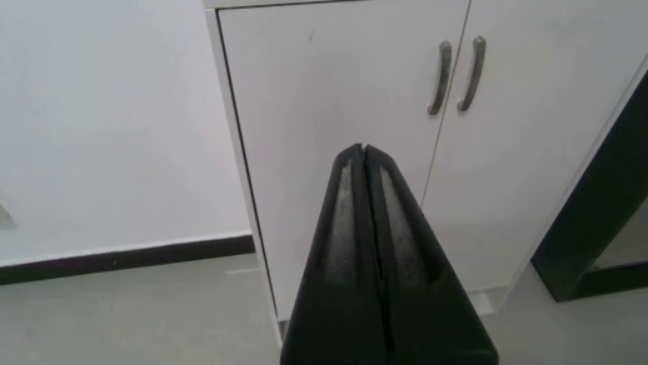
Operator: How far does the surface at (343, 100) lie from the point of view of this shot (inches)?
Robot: 17.3 in
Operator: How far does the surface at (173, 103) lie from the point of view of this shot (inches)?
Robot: 28.3 in
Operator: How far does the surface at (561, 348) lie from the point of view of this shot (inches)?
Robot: 35.2 in
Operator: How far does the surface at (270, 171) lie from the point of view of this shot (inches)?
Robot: 19.3 in
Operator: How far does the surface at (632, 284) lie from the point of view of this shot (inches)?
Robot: 37.9 in
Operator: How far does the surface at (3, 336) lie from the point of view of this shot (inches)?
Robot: 35.5 in
